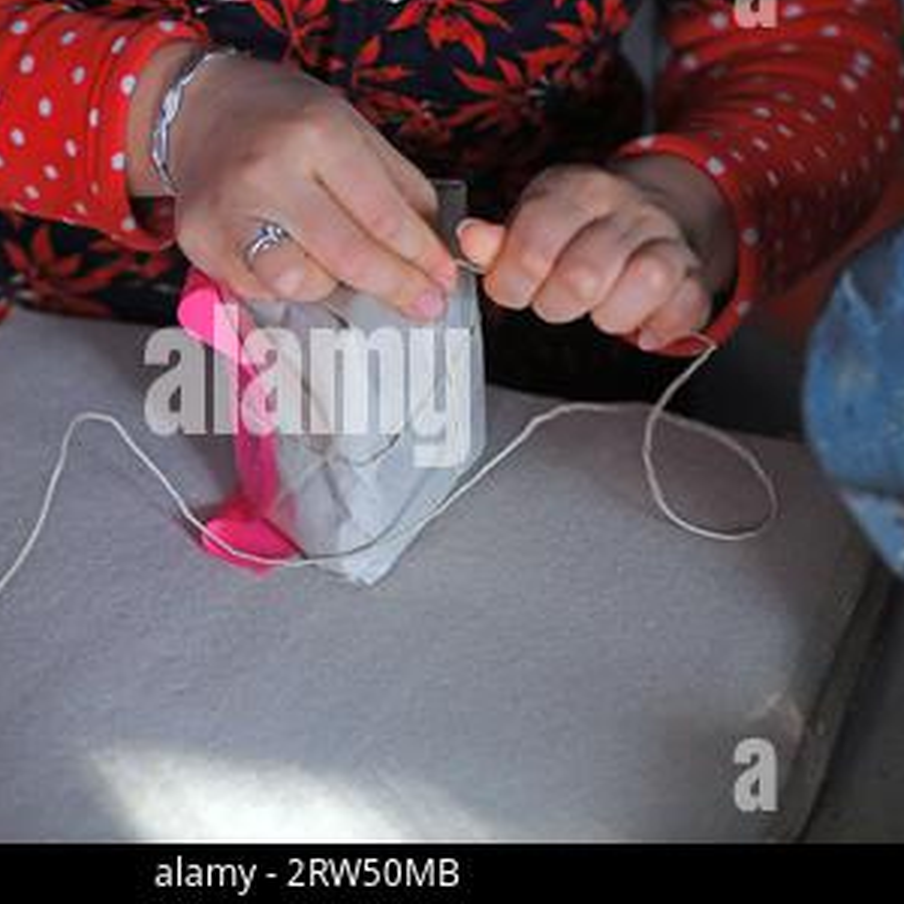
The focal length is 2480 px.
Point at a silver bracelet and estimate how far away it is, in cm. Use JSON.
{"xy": [176, 109], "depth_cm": 94.7}
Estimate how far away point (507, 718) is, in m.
0.869
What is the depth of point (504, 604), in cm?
91.4
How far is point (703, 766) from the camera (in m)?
0.850
